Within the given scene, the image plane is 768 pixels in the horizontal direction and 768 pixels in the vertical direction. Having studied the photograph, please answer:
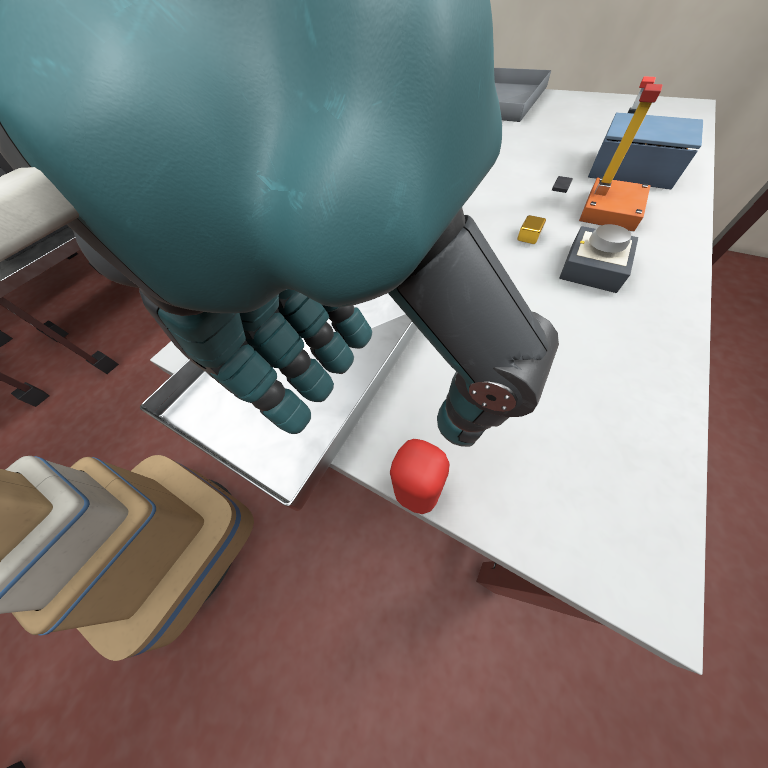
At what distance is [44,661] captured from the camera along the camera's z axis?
1.033m

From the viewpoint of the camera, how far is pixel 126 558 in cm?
81.3

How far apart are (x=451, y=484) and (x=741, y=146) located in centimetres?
246.4

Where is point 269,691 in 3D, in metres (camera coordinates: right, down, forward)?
(-0.366, 0.982, 0.948)

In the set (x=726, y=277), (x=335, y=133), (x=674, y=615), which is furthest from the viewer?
(x=726, y=277)

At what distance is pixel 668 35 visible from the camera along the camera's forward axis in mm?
1382

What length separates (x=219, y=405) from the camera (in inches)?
20.55

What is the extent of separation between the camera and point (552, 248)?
0.681 meters

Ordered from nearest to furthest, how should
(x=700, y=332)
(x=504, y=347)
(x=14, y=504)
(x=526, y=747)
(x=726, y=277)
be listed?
1. (x=504, y=347)
2. (x=700, y=332)
3. (x=14, y=504)
4. (x=526, y=747)
5. (x=726, y=277)

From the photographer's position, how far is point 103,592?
31.14 inches

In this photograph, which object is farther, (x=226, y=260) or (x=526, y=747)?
(x=526, y=747)

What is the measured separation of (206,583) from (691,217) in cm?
176.9

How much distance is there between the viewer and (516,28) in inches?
62.50

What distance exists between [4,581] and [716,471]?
219.6cm

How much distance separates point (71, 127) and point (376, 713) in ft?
4.432

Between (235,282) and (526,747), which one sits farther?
(526,747)

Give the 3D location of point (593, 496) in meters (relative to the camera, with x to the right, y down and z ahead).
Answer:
(0.284, 0.152, 0.402)

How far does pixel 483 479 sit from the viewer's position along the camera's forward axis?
425 mm

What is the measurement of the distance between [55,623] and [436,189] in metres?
1.195

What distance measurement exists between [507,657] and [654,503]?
2.973 ft

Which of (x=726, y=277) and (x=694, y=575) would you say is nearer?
(x=694, y=575)

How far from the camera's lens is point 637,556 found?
36.3cm

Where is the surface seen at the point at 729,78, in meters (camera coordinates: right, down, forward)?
(1.618, -1.430, 1.390)
